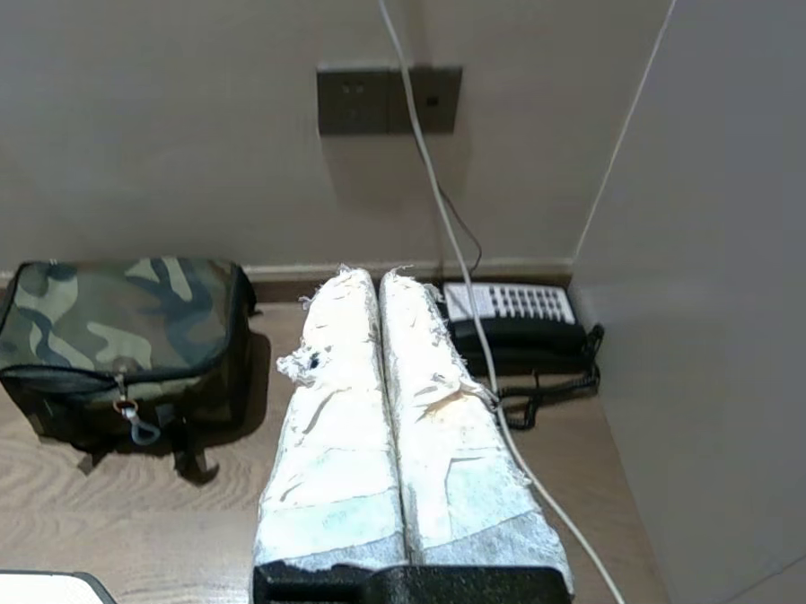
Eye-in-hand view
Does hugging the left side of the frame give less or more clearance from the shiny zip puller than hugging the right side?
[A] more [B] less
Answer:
[B] less
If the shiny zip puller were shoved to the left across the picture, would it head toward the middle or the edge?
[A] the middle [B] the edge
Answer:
[B] the edge
